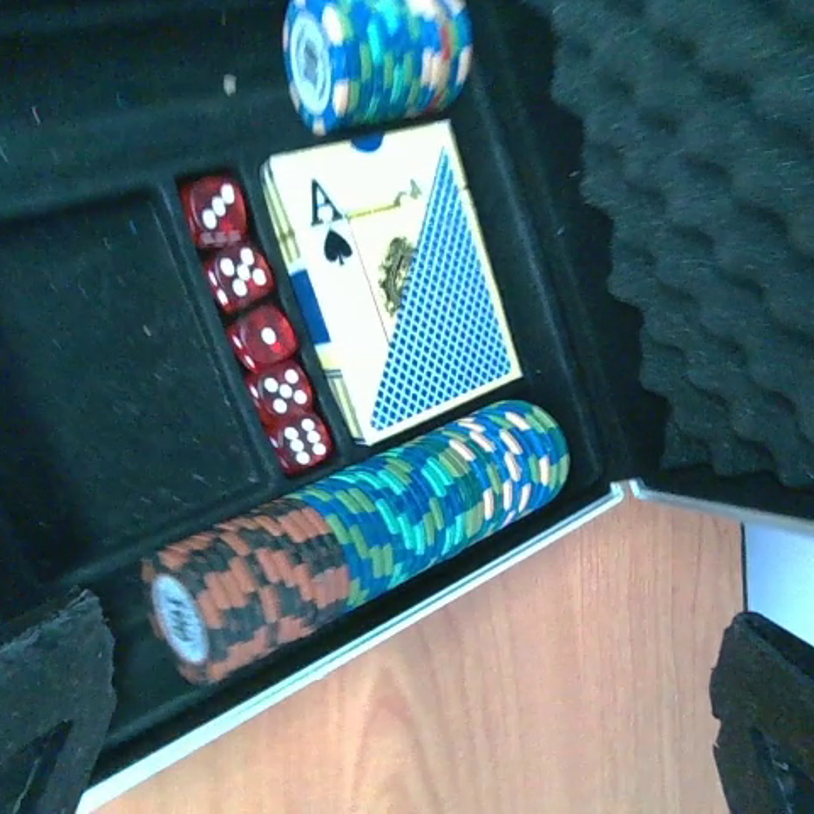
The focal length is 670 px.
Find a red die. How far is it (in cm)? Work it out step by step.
Position in the image: (262, 338)
Edges: (235, 352), (289, 324)
Size in pixels = √((289 − 235)² + (352 − 324)²) = 61 px
True size ≈ 1.9 cm
Depth = focal length × true size ÷ size in pixels = 670 × 1.9 ÷ 61 = 20.9 cm
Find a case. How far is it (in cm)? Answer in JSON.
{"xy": [65, 424], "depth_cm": 19.4}
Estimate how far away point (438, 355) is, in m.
0.224
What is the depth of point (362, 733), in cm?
23.9
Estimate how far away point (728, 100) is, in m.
0.163
